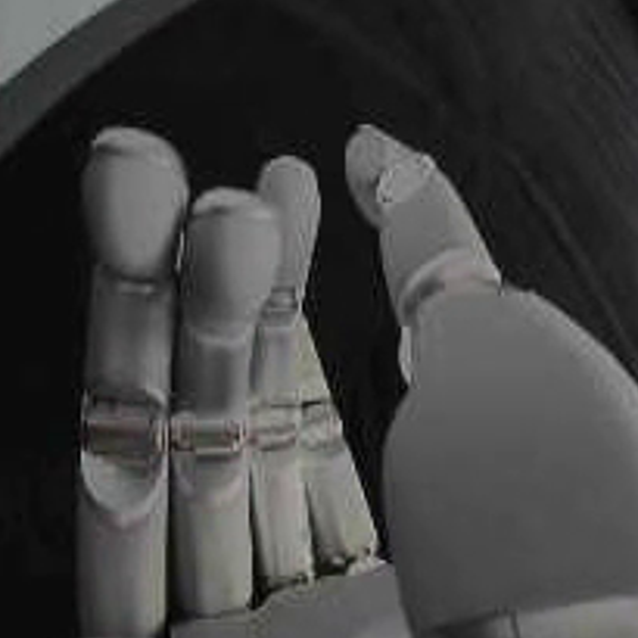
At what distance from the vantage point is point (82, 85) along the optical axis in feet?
0.699

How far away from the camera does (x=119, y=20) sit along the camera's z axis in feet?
0.693

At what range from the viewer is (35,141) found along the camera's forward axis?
0.198m

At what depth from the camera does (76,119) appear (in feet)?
0.699
